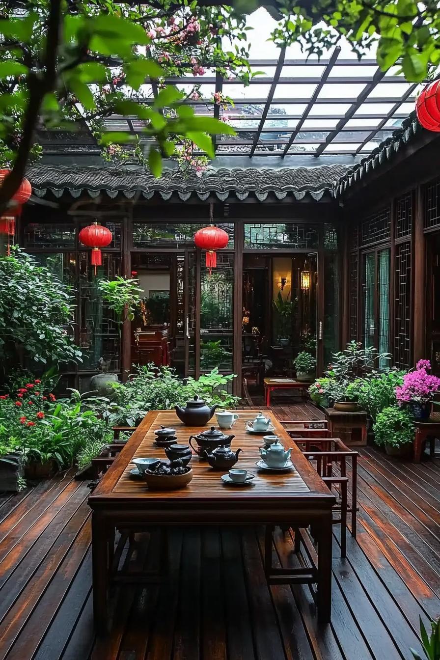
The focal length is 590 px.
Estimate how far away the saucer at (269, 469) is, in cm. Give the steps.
Endpoints: (255, 465), (294, 467)
Actual span ~ 19.7 cm
Span in the image = sqrt((294 - 255)**2 + (467 - 465)**2) = 39 px
Distance from the camera = focal length * actual span / span in the image = 590 * 19.7 / 39 = 298.0 cm
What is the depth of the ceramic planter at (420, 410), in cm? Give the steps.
Endpoints: (407, 406), (431, 406)
Actual span ~ 22.2 cm
Span in the image = 431 - 407 = 24 px
Distance from the camera = focal length * actual span / span in the image = 590 * 22.2 / 24 = 545.8 cm
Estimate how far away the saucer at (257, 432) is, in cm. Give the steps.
Endpoints: (245, 429), (274, 430)
Actual span ~ 19.0 cm
Span in the image = sqrt((274 - 245)**2 + (430 - 429)**2) = 29 px
Distance from the camera = focal length * actual span / span in the image = 590 * 19.0 / 29 = 386.6 cm
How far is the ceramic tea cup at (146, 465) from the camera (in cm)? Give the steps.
Endpoints: (132, 460), (161, 460)
Actual span ~ 14.2 cm
Span in the image = 161 - 132 = 29 px
Distance from the camera = focal length * actual span / span in the image = 590 * 14.2 / 29 = 288.9 cm
